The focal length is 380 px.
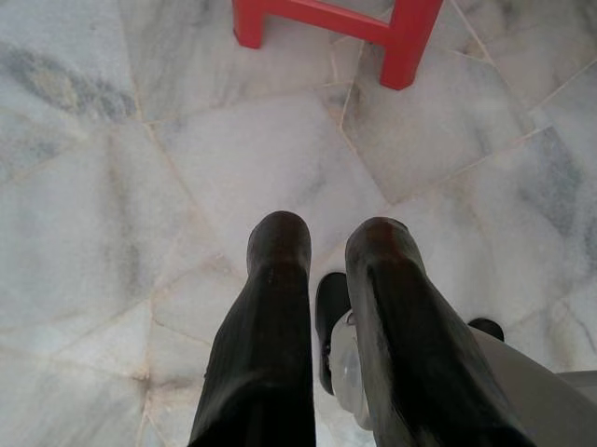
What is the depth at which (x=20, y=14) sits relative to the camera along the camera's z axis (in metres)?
0.70

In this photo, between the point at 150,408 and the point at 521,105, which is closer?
the point at 150,408

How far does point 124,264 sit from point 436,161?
1.862ft

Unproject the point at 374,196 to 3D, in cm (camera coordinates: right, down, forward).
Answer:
(12.5, -4.6, 65.4)

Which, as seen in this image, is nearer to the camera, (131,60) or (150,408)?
(150,408)

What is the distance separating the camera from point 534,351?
62.4 centimetres

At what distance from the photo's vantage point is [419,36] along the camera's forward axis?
55.2 centimetres

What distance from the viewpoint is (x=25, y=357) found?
622mm

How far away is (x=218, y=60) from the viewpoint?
687 millimetres

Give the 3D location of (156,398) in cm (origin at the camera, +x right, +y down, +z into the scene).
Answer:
(-23.8, 28.7, 61.0)

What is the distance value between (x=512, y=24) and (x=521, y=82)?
116 mm

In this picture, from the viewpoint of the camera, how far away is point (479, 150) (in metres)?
0.67

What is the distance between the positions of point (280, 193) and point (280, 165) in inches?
1.97

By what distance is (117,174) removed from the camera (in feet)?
2.16

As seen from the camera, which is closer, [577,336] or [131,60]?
[577,336]

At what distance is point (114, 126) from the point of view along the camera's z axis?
671mm

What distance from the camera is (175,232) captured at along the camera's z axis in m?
0.65

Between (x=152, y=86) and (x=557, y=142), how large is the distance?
0.74m

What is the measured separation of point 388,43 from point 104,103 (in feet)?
1.66

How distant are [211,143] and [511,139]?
0.54m

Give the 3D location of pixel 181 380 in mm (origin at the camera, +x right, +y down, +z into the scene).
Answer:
(-198, 259, 614)
